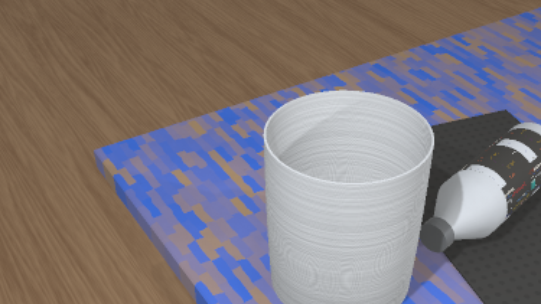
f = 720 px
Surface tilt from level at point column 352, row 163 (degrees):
89°
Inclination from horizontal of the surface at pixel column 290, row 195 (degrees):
90°
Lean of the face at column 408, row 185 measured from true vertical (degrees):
0°
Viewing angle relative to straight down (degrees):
55°
